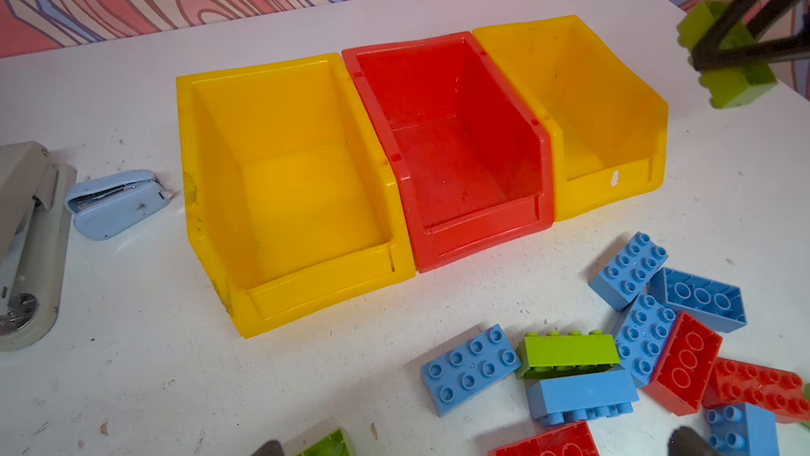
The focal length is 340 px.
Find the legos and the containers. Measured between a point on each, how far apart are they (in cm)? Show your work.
Legos: pixel (469, 370), depth ≈ 23.0 cm
Containers: pixel (319, 290), depth ≈ 23.0 cm
Difference across the image ≈ 11.3 cm
Depth difference = 23.0 - 23.0 = 0.0 cm
Distance = sqrt(difference across the image^2 + depth difference^2) = sqrt(11.3^2 + 0.0^2) = 11.3 cm
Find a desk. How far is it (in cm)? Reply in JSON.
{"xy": [119, 390], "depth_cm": 22.1}
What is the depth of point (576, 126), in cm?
36.7
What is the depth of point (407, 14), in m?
0.468
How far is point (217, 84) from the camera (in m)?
0.257
